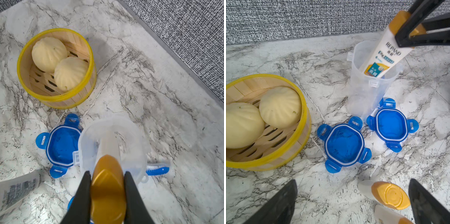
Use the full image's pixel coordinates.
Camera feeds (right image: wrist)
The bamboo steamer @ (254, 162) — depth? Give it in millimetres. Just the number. 193
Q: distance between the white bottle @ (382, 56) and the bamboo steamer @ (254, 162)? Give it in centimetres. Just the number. 22.9
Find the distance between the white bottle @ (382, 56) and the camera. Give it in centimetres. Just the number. 16.5
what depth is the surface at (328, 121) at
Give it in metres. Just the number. 0.291
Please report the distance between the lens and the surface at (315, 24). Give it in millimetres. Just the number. 413
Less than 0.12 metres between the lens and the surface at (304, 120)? nope
